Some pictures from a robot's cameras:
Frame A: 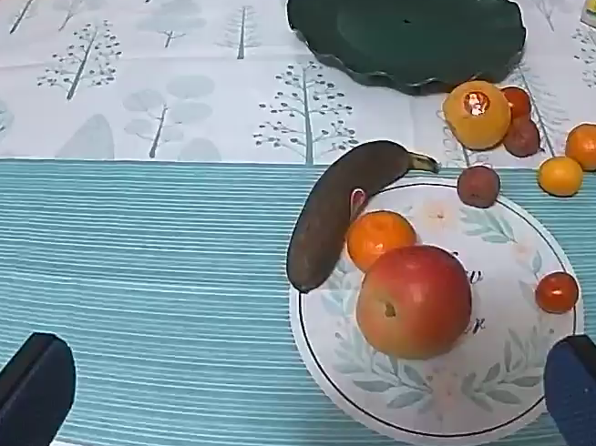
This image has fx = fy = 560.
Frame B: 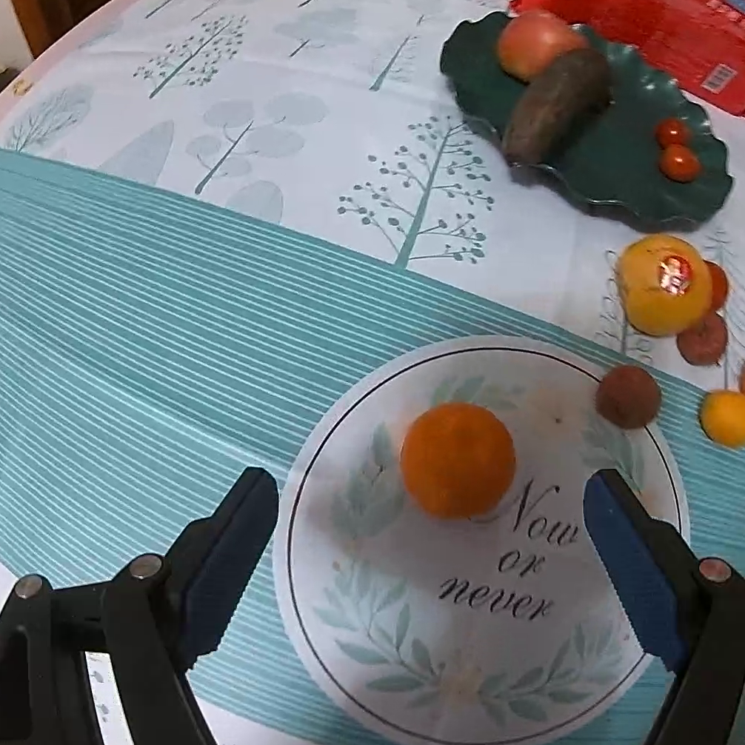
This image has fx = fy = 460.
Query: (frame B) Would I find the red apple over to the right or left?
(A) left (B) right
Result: B
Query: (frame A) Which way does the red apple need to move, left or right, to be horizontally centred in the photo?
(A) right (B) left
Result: B
